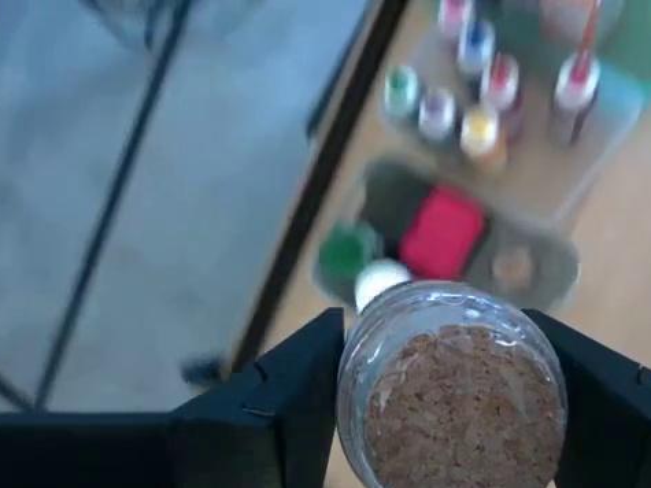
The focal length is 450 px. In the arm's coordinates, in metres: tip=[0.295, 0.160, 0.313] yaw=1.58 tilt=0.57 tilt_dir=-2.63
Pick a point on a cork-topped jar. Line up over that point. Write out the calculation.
Cork-topped jar: pixel (452, 391)
Spot straight below the gripper: (430, 328)
Gap right in the image ≈ 0.012 m
Gap up in the image ≈ -0.008 m
Image right, in the arm's axes = (cos(yaw), sin(yaw)) = (cos(1.58), sin(1.58)) = (-0.009, 1.000)
Image up, in the arm's axes = (-sin(yaw), cos(yaw)) = (-1.000, -0.009)
Move = gap right × image right + gap up × image up = 0.012 × (-0.009, 1.000) + (-0.008) × (-1.000, -0.009) = (0.008, 0.012) m
New position = tip + move = (0.295, 0.160) + (0.008, 0.012) = (0.303, 0.172) m
Length of the move = √(0.008² + 0.012²) = 0.014 m
Lined up already (within 0.02 m)? 0.014 < 0.02, so yes
